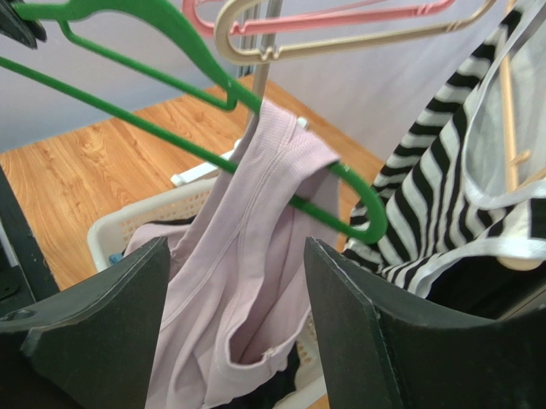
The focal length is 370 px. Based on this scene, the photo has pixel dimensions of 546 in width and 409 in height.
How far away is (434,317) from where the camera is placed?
0.227 feet

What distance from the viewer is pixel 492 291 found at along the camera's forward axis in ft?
1.091

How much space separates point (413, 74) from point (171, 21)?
0.630 meters

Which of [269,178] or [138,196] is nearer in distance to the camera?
[269,178]

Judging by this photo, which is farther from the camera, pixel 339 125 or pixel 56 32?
pixel 339 125

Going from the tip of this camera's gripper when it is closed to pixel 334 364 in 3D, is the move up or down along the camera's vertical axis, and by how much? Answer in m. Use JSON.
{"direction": "down", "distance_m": 0.030}

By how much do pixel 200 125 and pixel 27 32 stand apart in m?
0.590

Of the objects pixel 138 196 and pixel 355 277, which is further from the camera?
pixel 138 196

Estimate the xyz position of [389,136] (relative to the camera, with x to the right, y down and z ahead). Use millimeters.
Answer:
(253, -150, 833)

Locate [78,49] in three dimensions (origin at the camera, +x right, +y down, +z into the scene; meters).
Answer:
(-0.411, -0.328, 0.732)

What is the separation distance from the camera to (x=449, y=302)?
1.205 ft

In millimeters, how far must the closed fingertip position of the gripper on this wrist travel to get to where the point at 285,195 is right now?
103

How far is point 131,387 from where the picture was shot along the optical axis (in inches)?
3.75

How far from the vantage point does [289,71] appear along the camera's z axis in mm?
979

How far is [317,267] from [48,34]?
80.2cm

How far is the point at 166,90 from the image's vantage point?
937 mm

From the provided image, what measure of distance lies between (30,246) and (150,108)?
44.2cm

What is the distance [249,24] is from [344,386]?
44.8cm

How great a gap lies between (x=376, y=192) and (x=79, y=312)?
1.862 ft

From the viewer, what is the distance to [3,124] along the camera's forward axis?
724 mm

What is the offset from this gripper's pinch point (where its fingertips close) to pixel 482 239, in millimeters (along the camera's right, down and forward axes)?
(175, 10, 148)

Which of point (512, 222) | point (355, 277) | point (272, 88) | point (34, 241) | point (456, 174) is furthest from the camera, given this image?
point (272, 88)

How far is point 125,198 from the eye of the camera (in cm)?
67.8

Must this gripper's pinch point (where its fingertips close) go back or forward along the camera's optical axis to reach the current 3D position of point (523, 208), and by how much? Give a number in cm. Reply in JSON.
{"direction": "forward", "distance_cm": 11.5}

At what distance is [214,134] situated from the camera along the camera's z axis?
0.845 m

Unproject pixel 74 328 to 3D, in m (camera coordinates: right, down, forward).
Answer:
(-0.036, 0.022, 0.063)

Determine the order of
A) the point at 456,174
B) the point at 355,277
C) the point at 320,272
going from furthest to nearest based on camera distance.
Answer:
the point at 456,174 → the point at 320,272 → the point at 355,277
